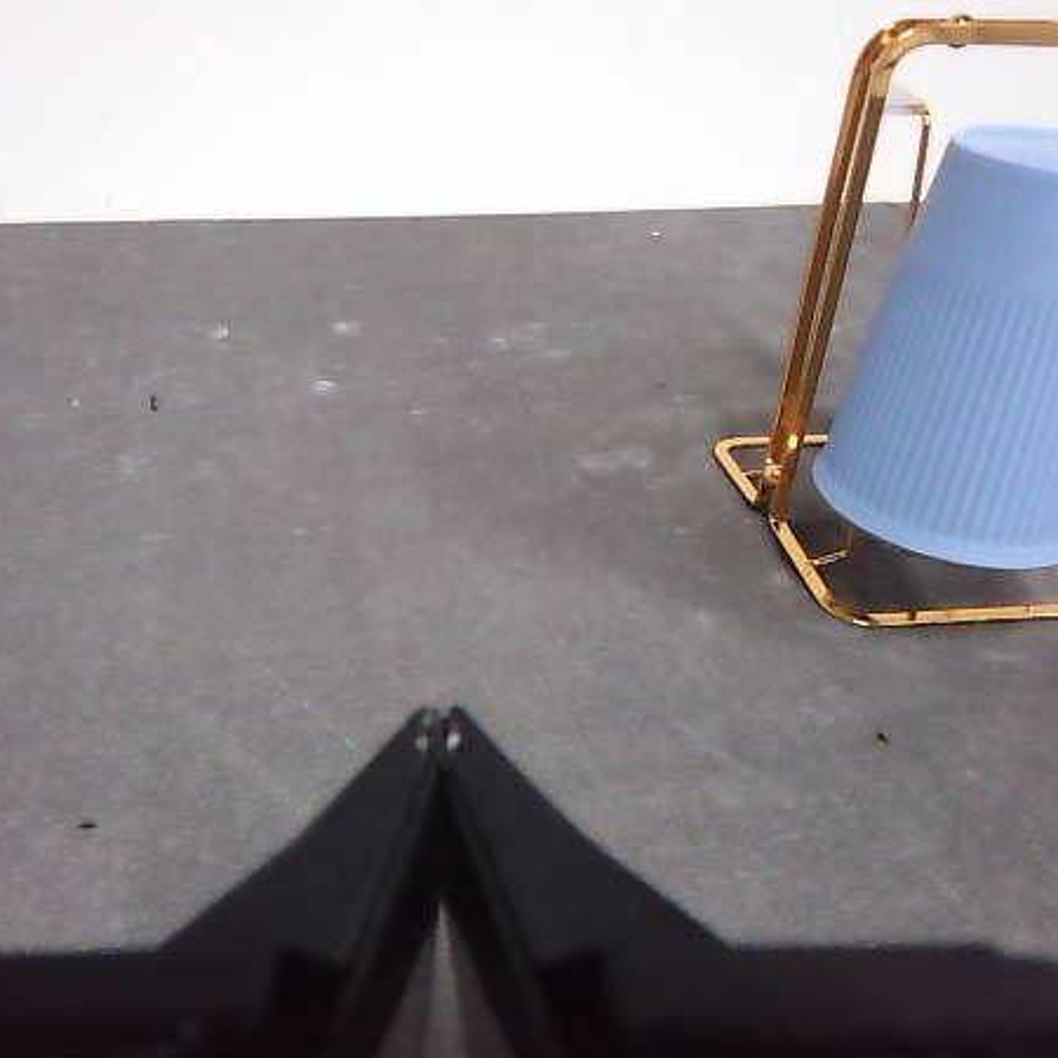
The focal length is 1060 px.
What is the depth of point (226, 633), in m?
0.341
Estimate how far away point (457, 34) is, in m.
0.671
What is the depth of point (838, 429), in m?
0.337
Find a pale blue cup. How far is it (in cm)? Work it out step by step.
Location: (972, 438)
Opposite edges: (941, 555), (1046, 131)
Span in pixels = √((1046 - 941)² + (555 - 131)²) = 437 px
True span ≈ 11.7 cm
Distance = focal length × true span / span in pixels = 1060 × 11.7 / 437 = 28.4 cm
